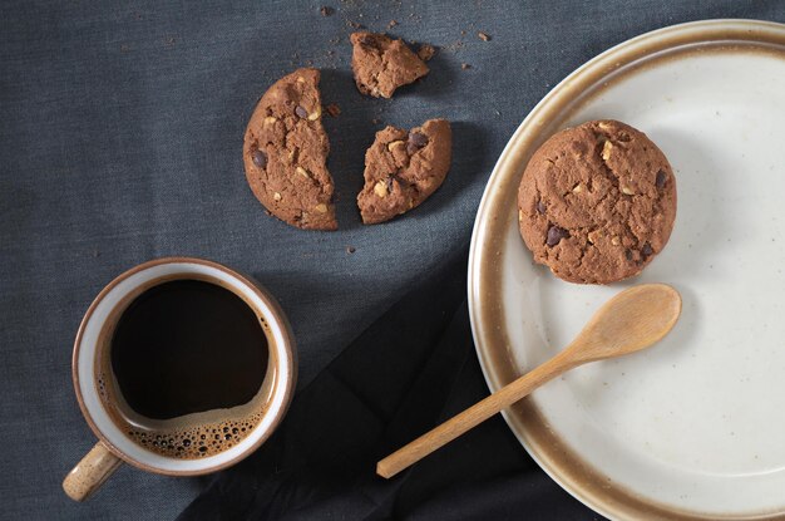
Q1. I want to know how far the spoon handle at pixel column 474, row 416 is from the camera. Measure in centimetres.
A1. The spoon handle at pixel column 474, row 416 sits about 47.8 centimetres away.

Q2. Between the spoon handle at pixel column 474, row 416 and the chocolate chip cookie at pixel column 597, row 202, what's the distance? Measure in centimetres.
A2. About 9.8 centimetres.

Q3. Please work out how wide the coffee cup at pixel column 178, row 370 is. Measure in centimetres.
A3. It measures about 8.9 centimetres.

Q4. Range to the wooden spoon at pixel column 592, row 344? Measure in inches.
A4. Somewhere near 19.0 inches.

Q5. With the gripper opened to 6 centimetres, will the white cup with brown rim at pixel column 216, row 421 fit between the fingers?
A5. no

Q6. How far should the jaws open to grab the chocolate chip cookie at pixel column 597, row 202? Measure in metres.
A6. It's about 0.066 metres across.

